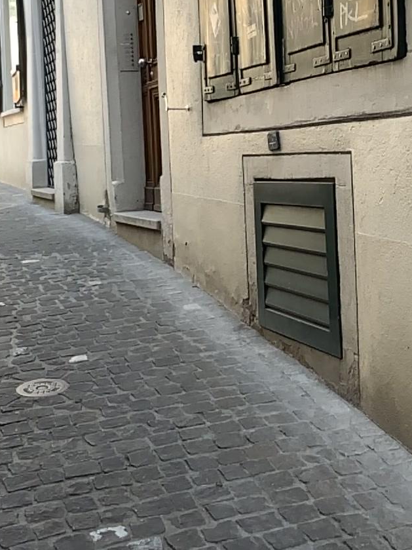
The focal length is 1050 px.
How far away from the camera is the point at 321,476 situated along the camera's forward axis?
3117mm

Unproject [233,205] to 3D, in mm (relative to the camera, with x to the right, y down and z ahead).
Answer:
(124, -311, 4715)

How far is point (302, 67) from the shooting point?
3.80m

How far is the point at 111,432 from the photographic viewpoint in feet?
11.6

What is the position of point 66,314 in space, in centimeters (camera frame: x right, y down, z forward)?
(-64, 18, 495)

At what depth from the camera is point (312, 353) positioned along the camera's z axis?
13.0 ft

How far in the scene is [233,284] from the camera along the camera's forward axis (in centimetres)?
483

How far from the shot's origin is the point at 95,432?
3539mm

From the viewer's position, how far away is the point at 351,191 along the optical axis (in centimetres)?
352

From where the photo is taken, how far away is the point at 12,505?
3045 mm

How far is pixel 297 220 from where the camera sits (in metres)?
4.01
